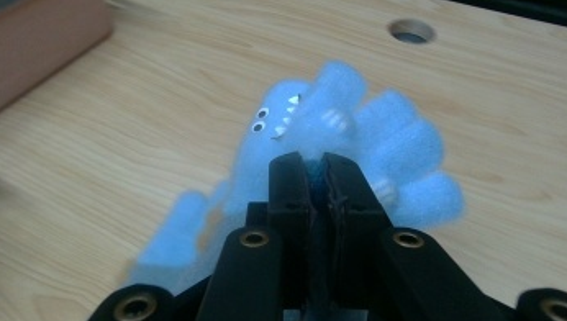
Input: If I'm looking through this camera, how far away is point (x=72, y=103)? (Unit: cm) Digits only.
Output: 31.2
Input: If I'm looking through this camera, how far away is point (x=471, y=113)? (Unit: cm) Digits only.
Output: 30.8
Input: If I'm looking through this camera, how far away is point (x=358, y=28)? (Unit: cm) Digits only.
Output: 39.3
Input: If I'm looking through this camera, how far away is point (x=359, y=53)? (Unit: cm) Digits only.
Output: 36.4
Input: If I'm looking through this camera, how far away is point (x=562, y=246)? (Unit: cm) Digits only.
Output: 23.1
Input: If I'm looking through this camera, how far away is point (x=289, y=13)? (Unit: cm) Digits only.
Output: 41.0
